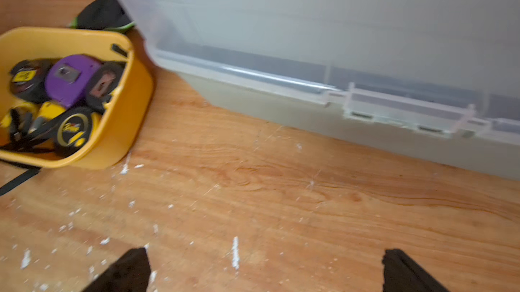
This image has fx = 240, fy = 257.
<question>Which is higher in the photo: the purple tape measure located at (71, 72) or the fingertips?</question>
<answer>the purple tape measure located at (71, 72)</answer>
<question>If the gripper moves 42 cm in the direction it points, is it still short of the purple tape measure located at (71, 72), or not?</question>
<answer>no</answer>
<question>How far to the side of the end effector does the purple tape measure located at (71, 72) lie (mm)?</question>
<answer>left: 285 mm</answer>
